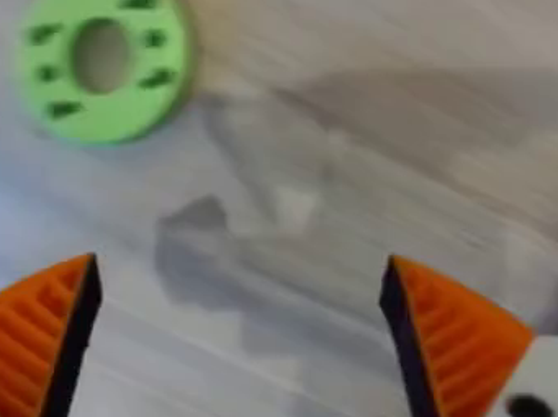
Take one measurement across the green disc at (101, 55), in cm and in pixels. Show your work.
Real size: about 9.0 cm
Opposite edges: (17, 55), (190, 55)
Apparent size = 190 - 17 = 173 px
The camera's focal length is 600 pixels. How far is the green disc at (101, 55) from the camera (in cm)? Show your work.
Distance from the camera = focal length * real size / apparent size = 600 * 9.0 / 173 = 31.2 cm
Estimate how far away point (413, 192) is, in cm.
32.7
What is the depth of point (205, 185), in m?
0.34
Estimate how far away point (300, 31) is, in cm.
31.2
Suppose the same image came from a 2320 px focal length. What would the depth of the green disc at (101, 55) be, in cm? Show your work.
Distance from the camera = focal length * real size / apparent size = 2320 * 9.0 / 173 = 120.7 cm
